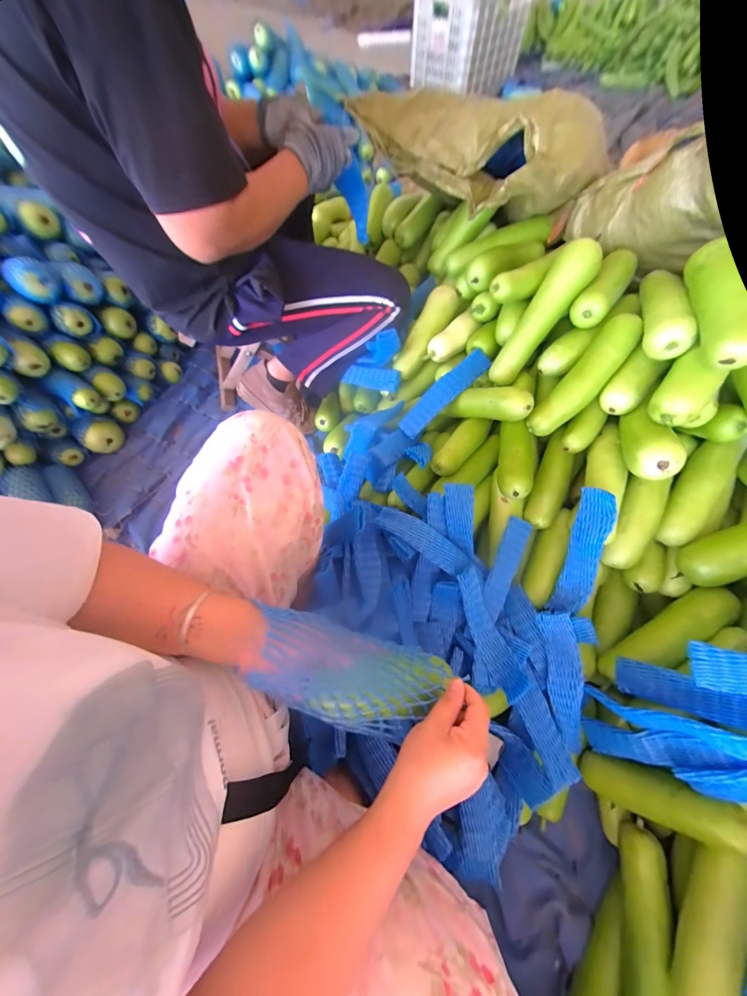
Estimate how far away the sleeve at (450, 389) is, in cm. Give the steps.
Opposite edges: (403, 432), (484, 353)
Real size: about 24.4 cm
Apparent size = sqrt((484 - 403)^2 + (432 - 353)^2) = 113 px
Focal length: about 320 px
Distance = focal length * real size / apparent size = 320 * 24.4 / 113 = 69.1 cm
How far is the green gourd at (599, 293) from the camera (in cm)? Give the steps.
Opposite edges: (630, 250), (575, 328)
Real size: about 17.3 cm
Apparent size = sqrt((630 - 575)^2 + (328 - 250)^2) = 95 px
Distance = focal length * real size / apparent size = 320 * 17.3 / 95 = 58.3 cm
